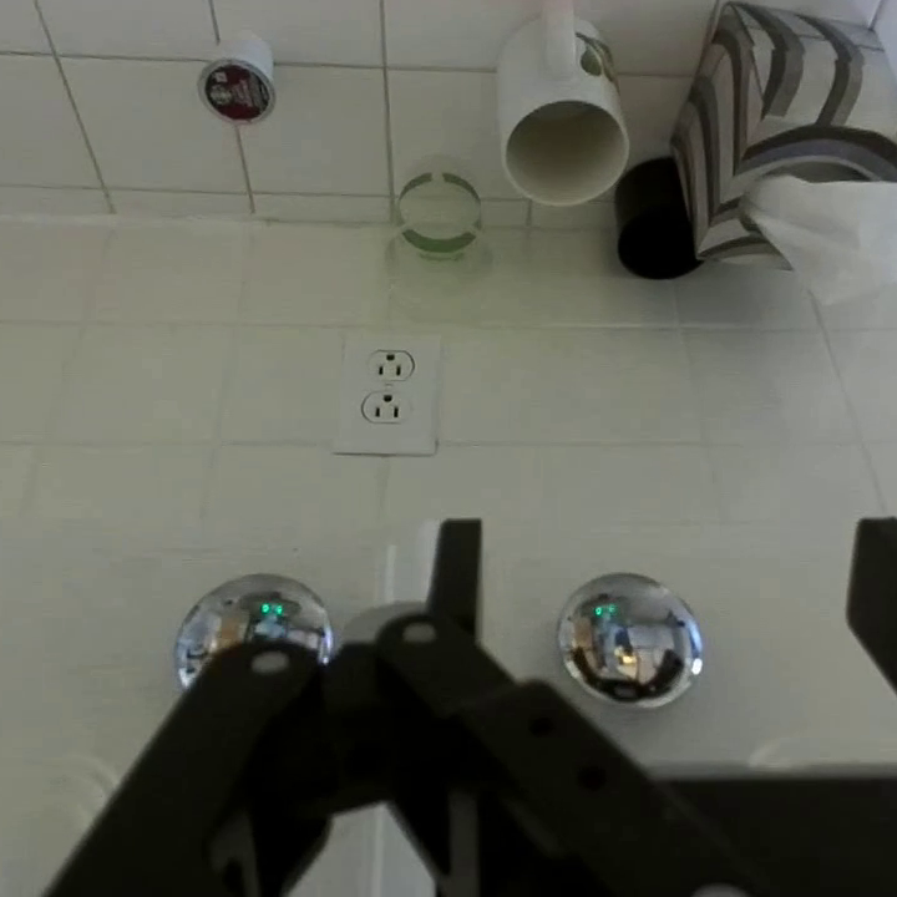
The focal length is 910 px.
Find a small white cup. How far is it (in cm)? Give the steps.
Position in the image: (239, 80)
Edge pixels: (199, 77), (273, 77)
Apparent span = 273 - 199 = 74 px
Physical span ≈ 4.7 cm
Distance = focal length × physical span / apparent span = 910 × 4.7 / 74 = 57.8 cm
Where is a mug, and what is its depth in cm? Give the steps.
Position in the image: (557, 92)
Edge pixels: (497, 113), (618, 93)
Apparent span = √((618 - 497)² + (113 - 93)²) = 123 px
Physical span ≈ 7.7 cm
Distance = focal length × physical span / apparent span = 910 × 7.7 / 123 = 57.0 cm
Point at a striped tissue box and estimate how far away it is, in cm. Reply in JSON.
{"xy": [779, 97], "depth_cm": 54.2}
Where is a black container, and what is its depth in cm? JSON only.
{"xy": [654, 224], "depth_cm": 68.0}
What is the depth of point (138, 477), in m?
0.595
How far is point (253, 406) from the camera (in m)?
0.632
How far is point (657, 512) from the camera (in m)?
0.595
